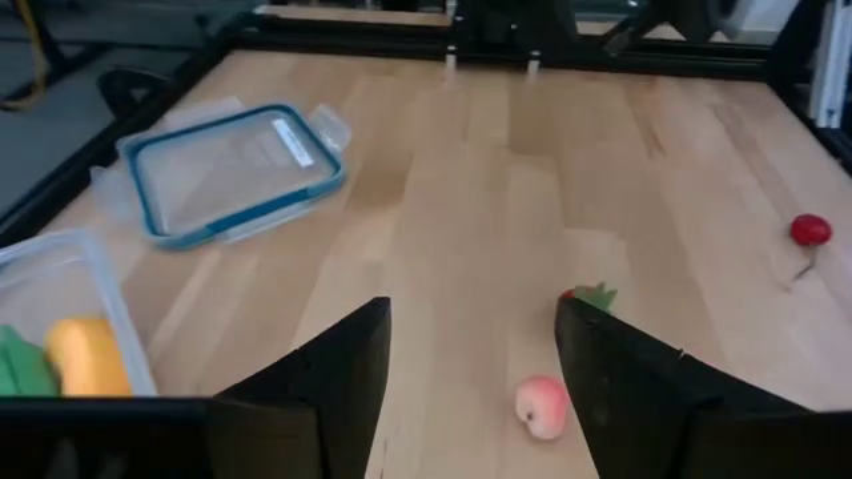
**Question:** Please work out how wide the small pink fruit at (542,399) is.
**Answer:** 2.7 cm

